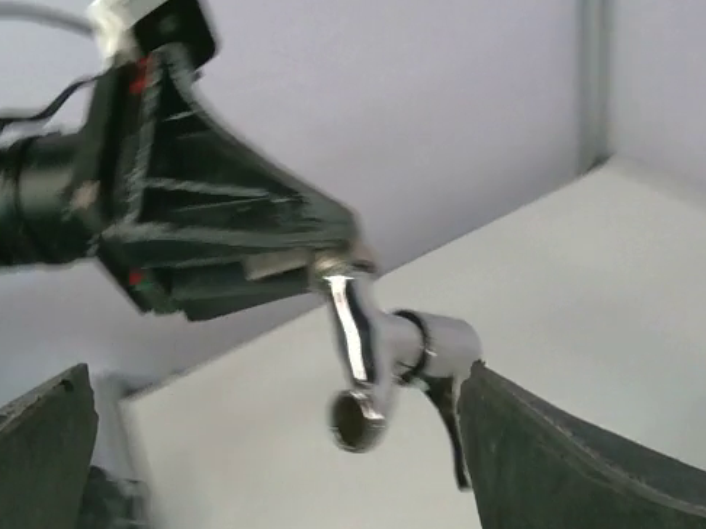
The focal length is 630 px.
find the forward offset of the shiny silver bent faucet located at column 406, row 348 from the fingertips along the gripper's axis 49 mm
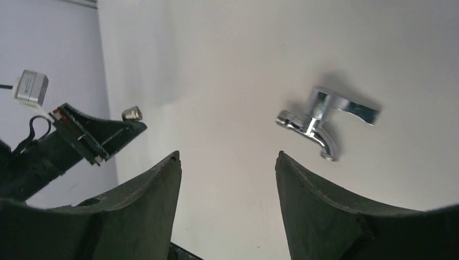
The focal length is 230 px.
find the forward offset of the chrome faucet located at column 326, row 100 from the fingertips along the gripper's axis 85 mm
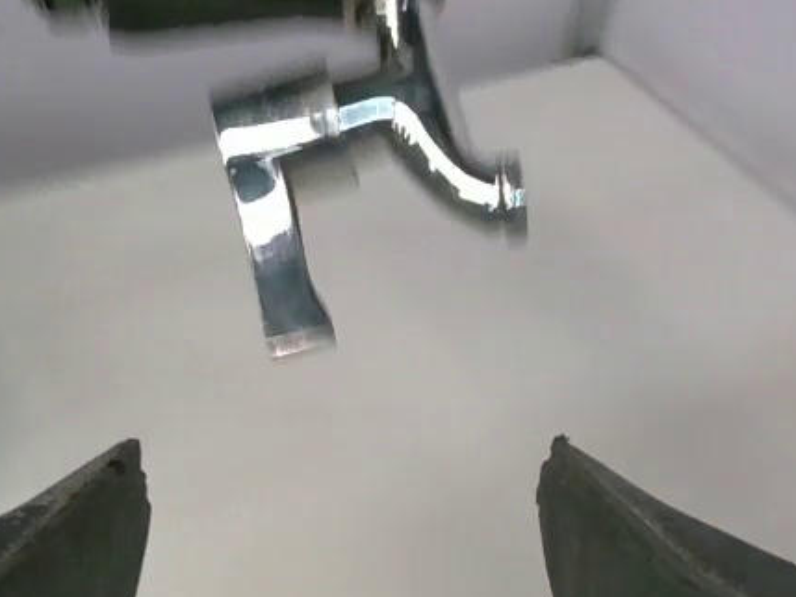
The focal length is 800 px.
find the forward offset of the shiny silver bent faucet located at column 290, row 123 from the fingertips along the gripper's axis 79 mm
